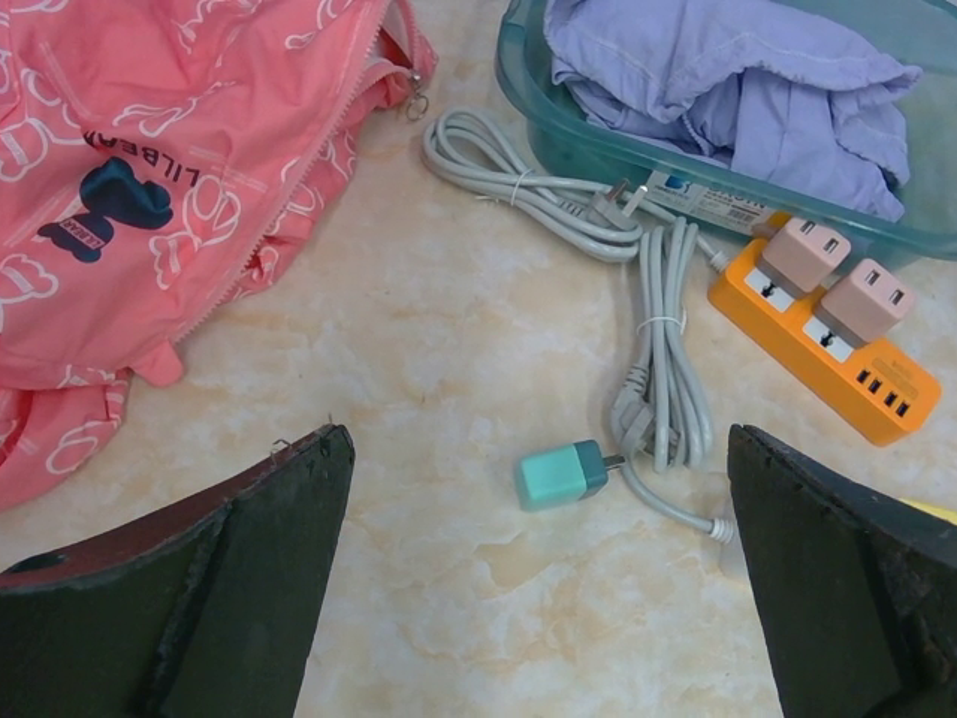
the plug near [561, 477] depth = 34.8 centimeters
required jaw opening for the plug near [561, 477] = 3.0 centimeters
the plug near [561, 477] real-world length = 6.5 centimeters
